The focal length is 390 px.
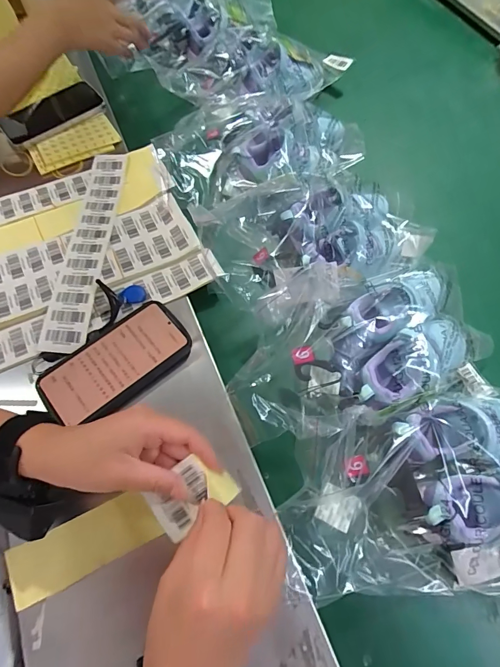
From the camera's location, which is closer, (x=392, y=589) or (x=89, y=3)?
(x=392, y=589)

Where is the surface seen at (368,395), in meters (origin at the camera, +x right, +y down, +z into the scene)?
(0.120, 0.063, 0.391)

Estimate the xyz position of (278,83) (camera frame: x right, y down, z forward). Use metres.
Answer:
(0.048, -0.423, 0.653)

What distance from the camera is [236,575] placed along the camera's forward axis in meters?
0.245

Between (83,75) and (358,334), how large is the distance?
0.699 m

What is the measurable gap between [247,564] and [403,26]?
3.546ft

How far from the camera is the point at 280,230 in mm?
519

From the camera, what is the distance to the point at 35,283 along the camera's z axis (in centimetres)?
47.8

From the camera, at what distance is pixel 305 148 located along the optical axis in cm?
56.7

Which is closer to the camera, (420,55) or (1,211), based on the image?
(1,211)

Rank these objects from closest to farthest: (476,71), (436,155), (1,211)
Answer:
(1,211) → (436,155) → (476,71)

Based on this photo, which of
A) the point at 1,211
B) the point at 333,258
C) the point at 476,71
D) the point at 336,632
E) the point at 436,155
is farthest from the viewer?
the point at 476,71

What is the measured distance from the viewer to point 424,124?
72.1cm

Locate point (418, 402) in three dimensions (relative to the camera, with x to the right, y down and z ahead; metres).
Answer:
(0.172, 0.070, 0.393)

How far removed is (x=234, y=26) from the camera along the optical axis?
68.2 cm

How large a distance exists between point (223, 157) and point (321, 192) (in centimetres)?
16.1

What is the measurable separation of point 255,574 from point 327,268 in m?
0.330

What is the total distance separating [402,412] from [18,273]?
0.483 metres

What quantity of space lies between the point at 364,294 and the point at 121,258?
1.009 feet

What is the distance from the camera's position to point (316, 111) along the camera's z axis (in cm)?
58.3

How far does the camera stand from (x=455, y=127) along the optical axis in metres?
0.709

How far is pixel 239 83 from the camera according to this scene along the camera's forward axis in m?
0.632
